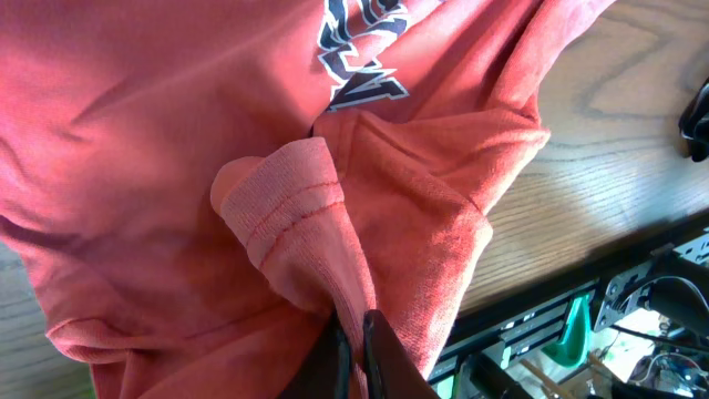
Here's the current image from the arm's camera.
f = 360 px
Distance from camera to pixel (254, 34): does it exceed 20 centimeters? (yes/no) no
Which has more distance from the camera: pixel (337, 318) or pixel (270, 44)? Of pixel (270, 44) and pixel (337, 318), the camera is farther from pixel (270, 44).
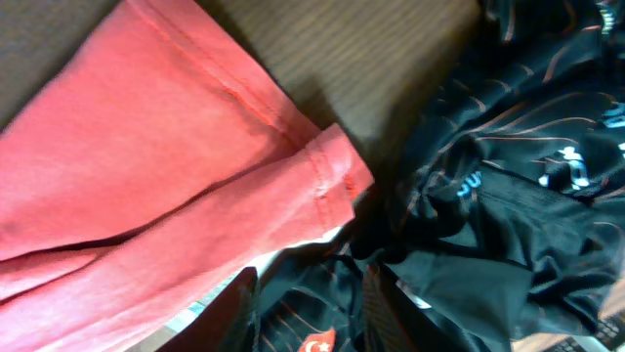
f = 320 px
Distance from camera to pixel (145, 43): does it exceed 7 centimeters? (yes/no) yes
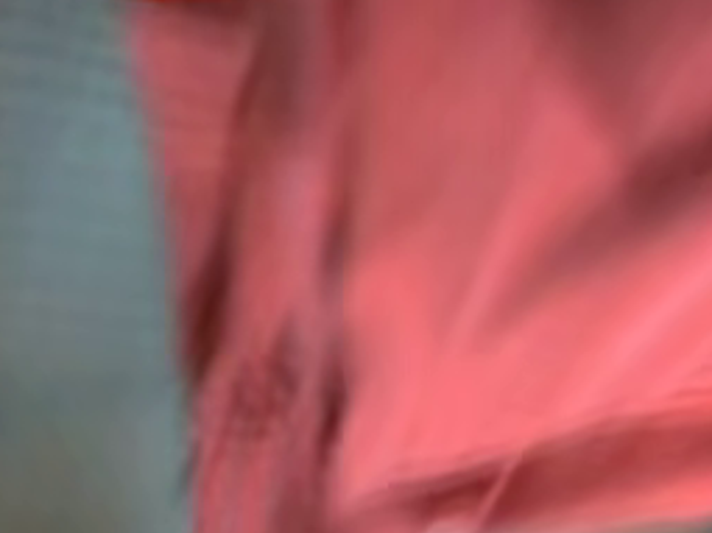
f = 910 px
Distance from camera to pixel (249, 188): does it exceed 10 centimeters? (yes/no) yes
